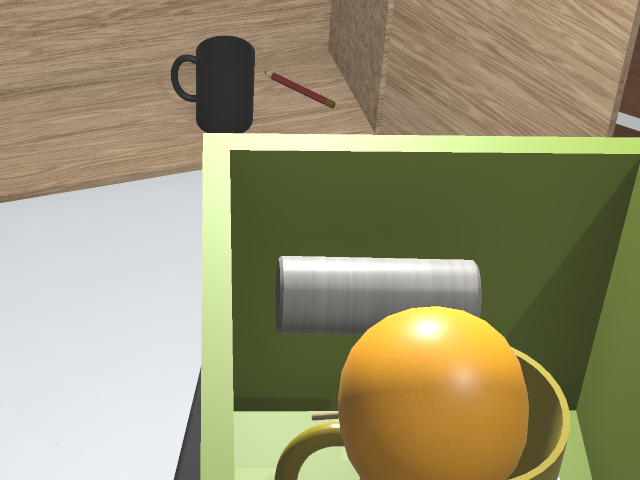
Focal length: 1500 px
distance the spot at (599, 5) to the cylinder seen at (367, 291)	1128 millimetres
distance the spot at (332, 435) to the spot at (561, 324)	153 millimetres
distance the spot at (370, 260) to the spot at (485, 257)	75 millimetres
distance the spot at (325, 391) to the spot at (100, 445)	971 millimetres
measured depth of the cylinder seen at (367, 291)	619 millimetres
